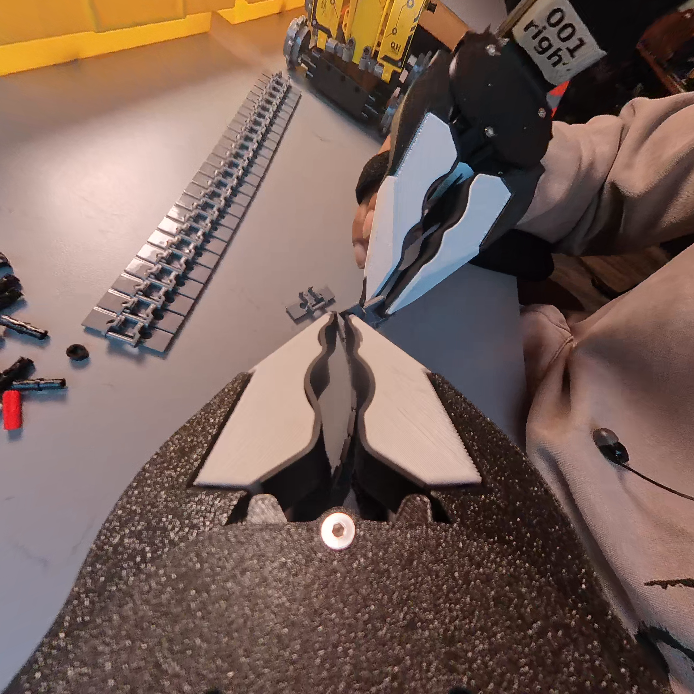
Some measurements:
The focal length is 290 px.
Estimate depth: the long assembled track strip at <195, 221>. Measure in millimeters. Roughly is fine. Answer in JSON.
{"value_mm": 190}
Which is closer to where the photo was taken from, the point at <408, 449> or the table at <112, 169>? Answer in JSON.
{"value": "point at <408, 449>"}
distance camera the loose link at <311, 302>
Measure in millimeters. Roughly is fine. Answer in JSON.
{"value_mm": 198}
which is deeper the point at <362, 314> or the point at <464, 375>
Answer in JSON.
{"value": "point at <464, 375>"}
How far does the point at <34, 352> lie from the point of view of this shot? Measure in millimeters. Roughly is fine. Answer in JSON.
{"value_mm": 133}
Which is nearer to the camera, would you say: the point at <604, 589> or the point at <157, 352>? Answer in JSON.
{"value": "point at <157, 352>"}
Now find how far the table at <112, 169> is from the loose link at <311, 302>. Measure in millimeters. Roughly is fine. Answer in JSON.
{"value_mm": 148}
